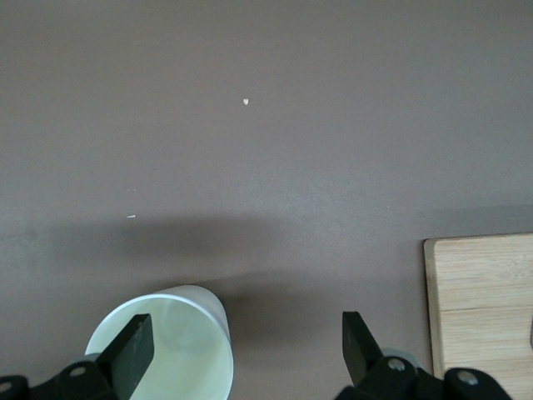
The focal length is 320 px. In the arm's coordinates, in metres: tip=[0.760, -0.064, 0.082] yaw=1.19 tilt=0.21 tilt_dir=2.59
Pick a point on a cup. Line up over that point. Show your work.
Cup: pixel (191, 367)
Where the gripper would land: (249, 289)
Error right in the image ≈ -0.043 m
Error up in the image ≈ -0.053 m
Image right, in the arm's axes = (cos(yaw), sin(yaw)) = (cos(1.19), sin(1.19)) = (0.372, 0.928)
Image up, in the arm's axes = (-sin(yaw), cos(yaw)) = (-0.928, 0.372)
Move = error right × image right + error up × image up = -0.043 × (0.372, 0.928) + (-0.053) × (-0.928, 0.372) = (0.033, -0.060) m
Target = tip + move = (0.760, -0.064) + (0.033, -0.060) = (0.793, -0.124) m
Distance to move = √(0.033² + (-0.060)²) = 0.068 m
Lined up before the move (within 0.02 m)? 0.068 ≥ 0.02, so no
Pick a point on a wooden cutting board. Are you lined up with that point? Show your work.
Wooden cutting board: pixel (480, 277)
Where the gripper would land: (249, 289)
Error right in the image ≈ 0.173 m
Error up in the image ≈ 0.008 m
Image right, in the arm's axes = (cos(yaw), sin(yaw)) = (cos(1.19), sin(1.19)) = (0.372, 0.928)
Image up, in the arm's axes = (-sin(yaw), cos(yaw)) = (-0.928, 0.372)
Move = error right × image right + error up × image up = 0.173 × (0.372, 0.928) + 0.008 × (-0.928, 0.372) = (0.057, 0.164) m
Target = tip + move = (0.760, -0.064) + (0.057, 0.164) = (0.817, 0.100) m
Distance to move = √(0.057² + 0.164²) = 0.174 m
Lined up (within 0.02 m)? 0.174 ≥ 0.02, so no
